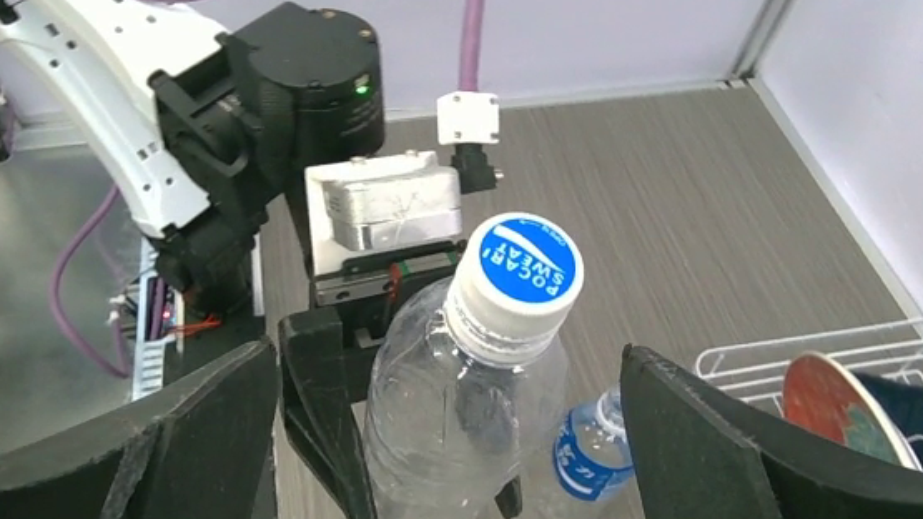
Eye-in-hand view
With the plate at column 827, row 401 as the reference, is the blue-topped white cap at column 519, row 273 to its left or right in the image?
left
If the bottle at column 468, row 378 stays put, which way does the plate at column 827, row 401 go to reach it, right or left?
left
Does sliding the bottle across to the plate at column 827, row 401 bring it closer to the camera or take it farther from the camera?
farther
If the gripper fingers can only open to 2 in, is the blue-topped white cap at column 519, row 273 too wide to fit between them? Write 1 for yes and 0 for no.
0
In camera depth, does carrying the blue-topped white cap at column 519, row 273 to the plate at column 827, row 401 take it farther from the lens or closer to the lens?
farther
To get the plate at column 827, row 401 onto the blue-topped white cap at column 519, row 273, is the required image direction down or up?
up
